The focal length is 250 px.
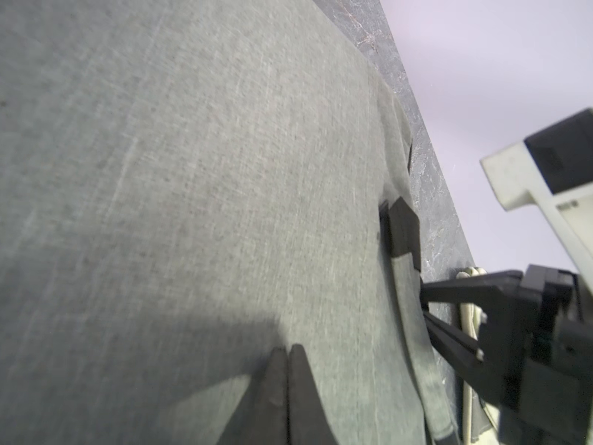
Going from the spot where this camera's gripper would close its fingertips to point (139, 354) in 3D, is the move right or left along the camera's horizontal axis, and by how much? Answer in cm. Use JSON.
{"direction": "left", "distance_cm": 4.1}

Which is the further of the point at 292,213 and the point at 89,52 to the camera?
the point at 292,213

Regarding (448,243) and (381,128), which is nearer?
(381,128)

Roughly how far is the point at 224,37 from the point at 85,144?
0.235 feet

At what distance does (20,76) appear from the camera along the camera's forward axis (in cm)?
6.0

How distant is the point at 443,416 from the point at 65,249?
8.95 inches

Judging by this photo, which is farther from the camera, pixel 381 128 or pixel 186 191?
pixel 381 128

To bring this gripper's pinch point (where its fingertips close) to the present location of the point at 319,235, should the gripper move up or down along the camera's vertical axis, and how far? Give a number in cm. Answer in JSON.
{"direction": "up", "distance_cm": 4.3}

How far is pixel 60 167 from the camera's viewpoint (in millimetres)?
62

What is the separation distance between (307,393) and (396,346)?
110 millimetres

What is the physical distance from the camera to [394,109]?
0.267m

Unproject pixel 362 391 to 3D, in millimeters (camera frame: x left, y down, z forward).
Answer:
(-33, 80, 130)

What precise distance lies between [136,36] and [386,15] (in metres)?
0.397

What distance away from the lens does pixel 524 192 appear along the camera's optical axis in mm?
136

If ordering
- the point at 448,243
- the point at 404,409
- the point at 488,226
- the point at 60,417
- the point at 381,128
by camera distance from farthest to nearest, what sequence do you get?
the point at 488,226 > the point at 448,243 > the point at 381,128 > the point at 404,409 > the point at 60,417

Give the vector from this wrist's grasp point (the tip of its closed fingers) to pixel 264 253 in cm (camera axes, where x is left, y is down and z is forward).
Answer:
(0.6, -3.8, 0.5)

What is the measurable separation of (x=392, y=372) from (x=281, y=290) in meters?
0.096

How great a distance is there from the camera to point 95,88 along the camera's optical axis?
70 millimetres

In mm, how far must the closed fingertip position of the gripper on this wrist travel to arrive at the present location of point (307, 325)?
21

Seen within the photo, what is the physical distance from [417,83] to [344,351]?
14.74 inches

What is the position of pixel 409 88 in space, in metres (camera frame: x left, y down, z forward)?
(-0.159, -0.177, 0.364)

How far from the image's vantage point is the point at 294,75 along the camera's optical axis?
13.5 cm

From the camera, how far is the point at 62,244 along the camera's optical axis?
0.199 ft

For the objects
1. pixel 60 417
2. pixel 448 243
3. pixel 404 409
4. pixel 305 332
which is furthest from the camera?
pixel 448 243

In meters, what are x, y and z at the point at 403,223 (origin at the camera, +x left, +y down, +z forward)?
(-0.073, 0.001, 0.180)

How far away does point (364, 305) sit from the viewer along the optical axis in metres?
0.141

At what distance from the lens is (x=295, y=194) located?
11.6cm
